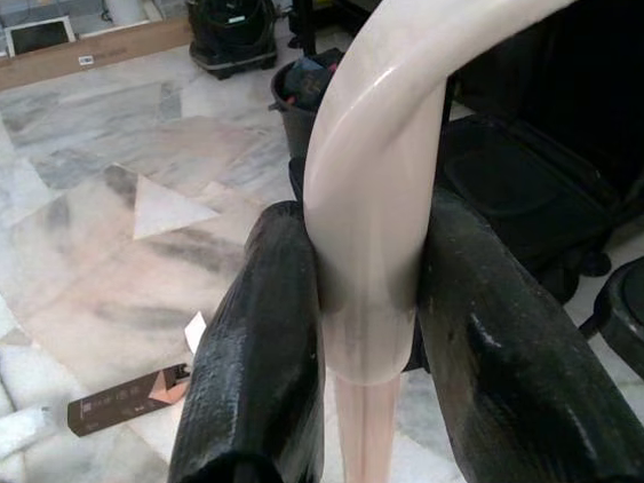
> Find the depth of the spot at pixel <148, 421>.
31.2 in
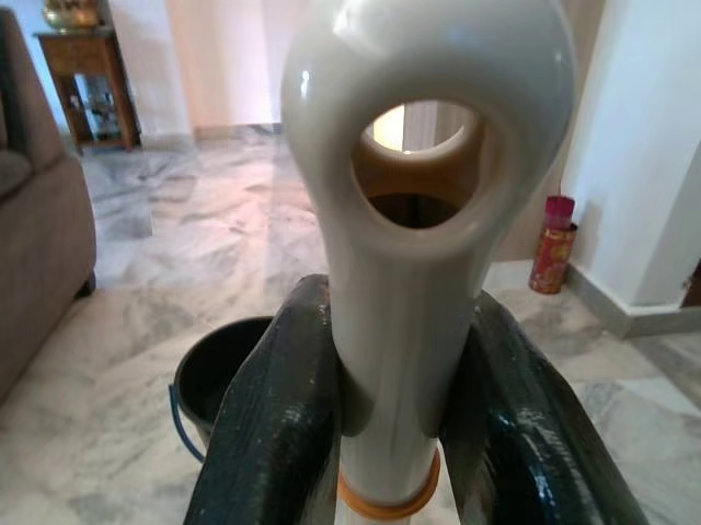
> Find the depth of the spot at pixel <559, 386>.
2.7 in
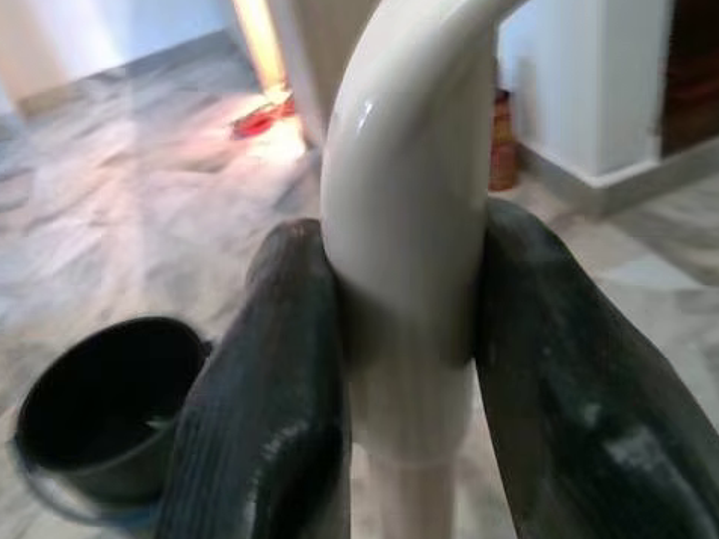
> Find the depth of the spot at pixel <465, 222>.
2.9 in
